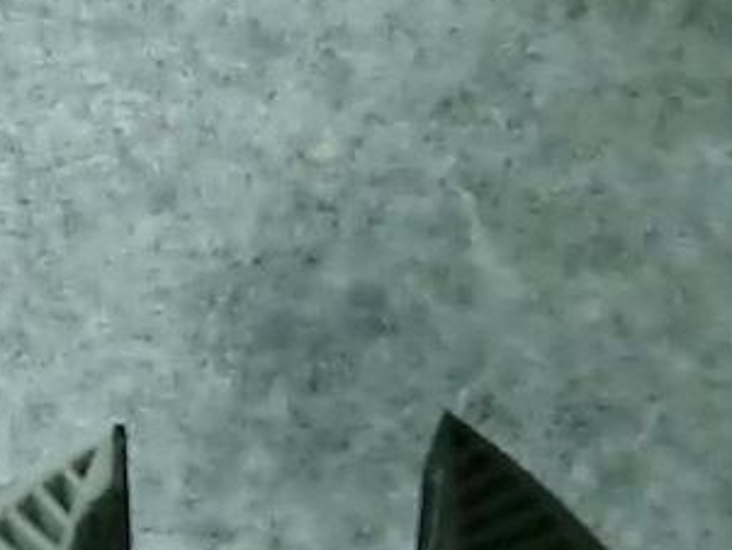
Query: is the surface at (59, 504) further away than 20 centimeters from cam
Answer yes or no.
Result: no
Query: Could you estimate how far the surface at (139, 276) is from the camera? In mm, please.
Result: 138 millimeters
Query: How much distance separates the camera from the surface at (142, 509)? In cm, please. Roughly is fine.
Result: 14 centimeters
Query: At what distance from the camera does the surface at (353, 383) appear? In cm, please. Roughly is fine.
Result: 14 centimeters
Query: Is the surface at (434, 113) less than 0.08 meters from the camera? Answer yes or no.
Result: no
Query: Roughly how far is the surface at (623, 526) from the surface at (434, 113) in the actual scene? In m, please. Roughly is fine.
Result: 0.06 meters
